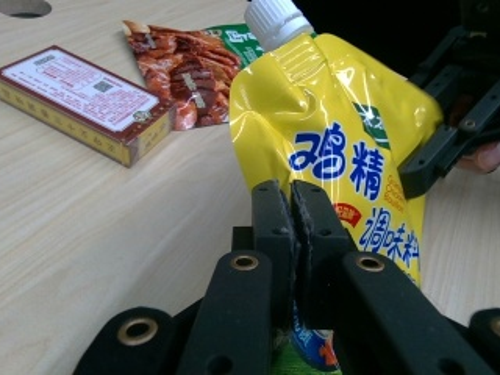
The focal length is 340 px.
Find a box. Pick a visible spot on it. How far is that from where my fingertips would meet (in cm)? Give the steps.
Where the fingertips would meet: at (285, 210), depth ≈ 11.4 cm
Box: at (94, 105), depth ≈ 24.3 cm
Ahead = object depth - fingertip depth = 24.3 - 11.4 = 12.9 cm
Right of the fingertips ≈ -12.6 cm
Down from the fingertips ≈ -6.7 cm
Distance = √(ahead² + right² + down²) = √(12.9² + (-12.6)² + (-6.7)²) = 19.2 cm
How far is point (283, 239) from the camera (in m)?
0.078
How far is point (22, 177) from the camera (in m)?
0.219
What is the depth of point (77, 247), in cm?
19.8
